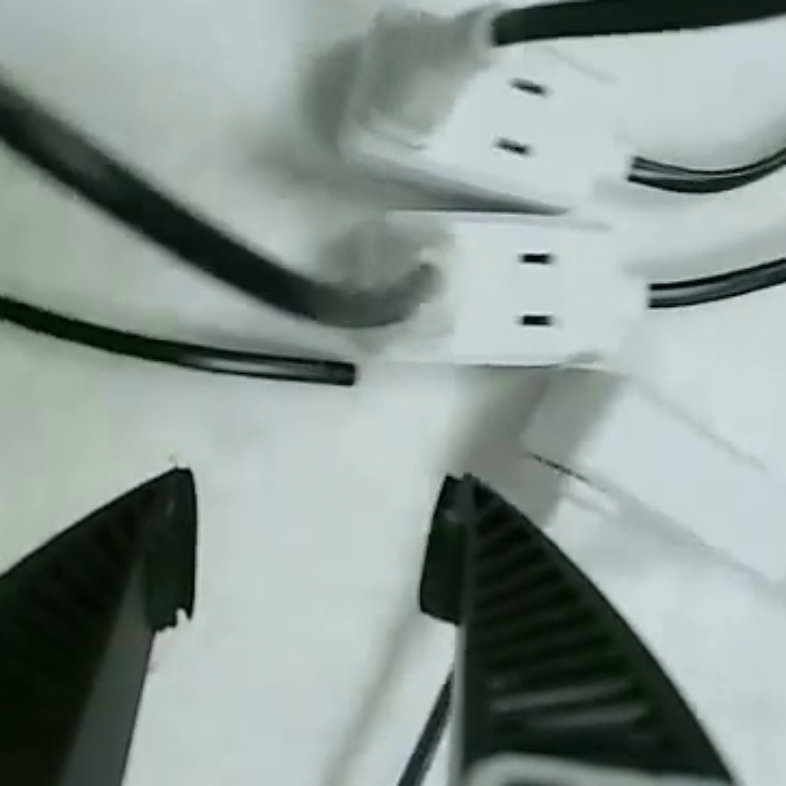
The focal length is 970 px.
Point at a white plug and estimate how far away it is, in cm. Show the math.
Pixel: (518, 113)
Edge pixels: (357, 74), (619, 132)
Size in pixels = √((619 − 357)² + (132 − 74)²) = 268 px
Actual size ≈ 5.1 cm
Distance = focal length × actual size ÷ size in pixels = 970 × 5.1 ÷ 268 = 18.5 cm
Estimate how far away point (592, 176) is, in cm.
18.5
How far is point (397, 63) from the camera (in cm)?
16.3
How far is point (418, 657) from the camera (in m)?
0.205
